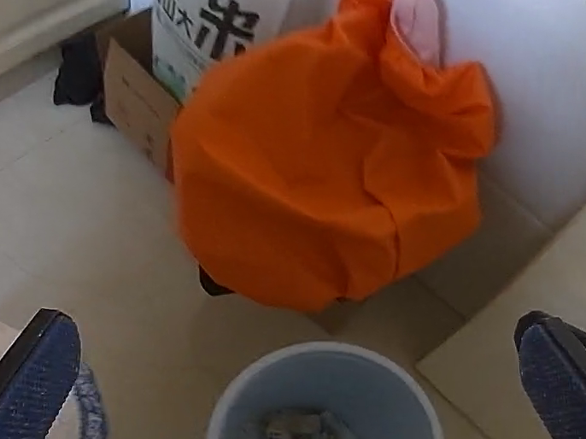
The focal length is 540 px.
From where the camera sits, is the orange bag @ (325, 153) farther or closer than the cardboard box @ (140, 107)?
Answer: Closer.
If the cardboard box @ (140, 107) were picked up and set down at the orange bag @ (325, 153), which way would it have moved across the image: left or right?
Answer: Right.
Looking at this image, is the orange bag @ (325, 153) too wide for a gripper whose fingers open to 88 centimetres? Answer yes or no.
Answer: No.
